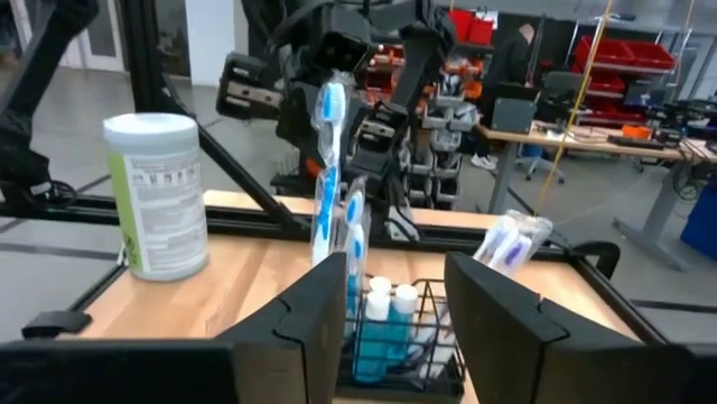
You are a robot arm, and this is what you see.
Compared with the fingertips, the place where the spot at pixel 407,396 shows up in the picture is lower.
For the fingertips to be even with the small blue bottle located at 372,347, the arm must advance 18 centimeters.
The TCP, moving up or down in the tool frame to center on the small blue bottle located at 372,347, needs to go 19 centimeters down.
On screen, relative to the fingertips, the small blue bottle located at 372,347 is lower.
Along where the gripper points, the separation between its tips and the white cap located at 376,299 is 20 centimeters.
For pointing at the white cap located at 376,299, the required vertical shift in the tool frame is down.
